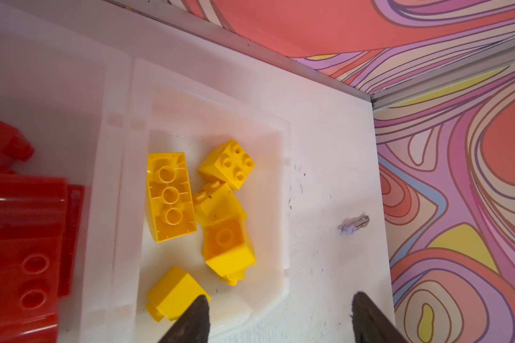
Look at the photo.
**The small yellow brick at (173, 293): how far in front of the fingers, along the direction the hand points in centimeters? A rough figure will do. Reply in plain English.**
About 5 centimetres.

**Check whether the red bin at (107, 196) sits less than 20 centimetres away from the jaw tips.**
Yes.

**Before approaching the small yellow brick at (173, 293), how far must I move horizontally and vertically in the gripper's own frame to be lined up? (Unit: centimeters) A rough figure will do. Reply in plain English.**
Shift 8 centimetres left and 5 centimetres down.

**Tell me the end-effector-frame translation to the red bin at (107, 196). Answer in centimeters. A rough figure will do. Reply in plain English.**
Shift 8 centimetres left, 4 centimetres up and 3 centimetres forward.

